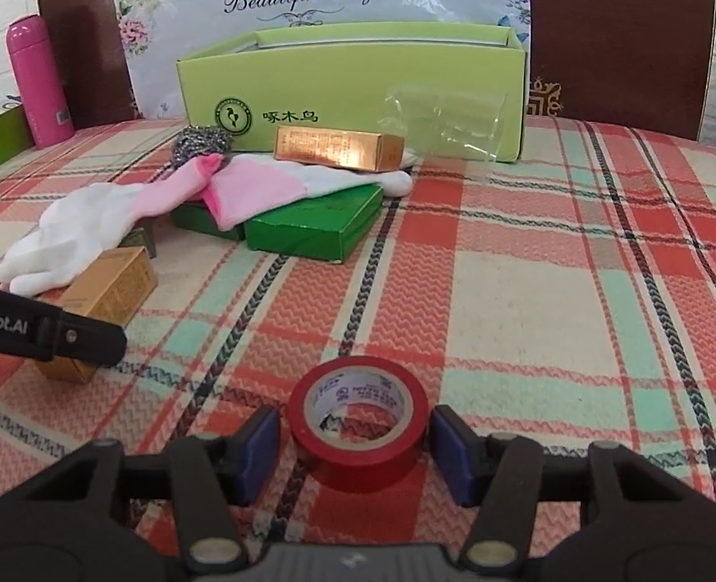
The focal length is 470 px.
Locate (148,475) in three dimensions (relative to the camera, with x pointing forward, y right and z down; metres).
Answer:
(0.082, -0.042, 0.036)

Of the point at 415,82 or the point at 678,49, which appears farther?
the point at 678,49

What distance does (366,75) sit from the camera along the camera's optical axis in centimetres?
31.8

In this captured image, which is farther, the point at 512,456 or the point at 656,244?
the point at 656,244

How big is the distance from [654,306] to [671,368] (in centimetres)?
4.4

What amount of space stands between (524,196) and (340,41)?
0.916 ft

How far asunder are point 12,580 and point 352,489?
0.361 feet

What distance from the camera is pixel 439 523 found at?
13.4cm

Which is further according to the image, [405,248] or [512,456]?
[405,248]

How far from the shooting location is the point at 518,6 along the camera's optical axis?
0.389 meters

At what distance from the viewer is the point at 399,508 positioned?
0.137 metres

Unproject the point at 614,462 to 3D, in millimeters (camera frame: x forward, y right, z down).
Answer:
(79, 51, 33)

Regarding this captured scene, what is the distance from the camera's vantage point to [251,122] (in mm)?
365

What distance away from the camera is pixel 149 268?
23.8 cm

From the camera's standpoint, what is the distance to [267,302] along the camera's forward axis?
224 mm

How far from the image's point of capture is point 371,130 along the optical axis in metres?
0.346

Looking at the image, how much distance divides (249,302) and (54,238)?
0.159m
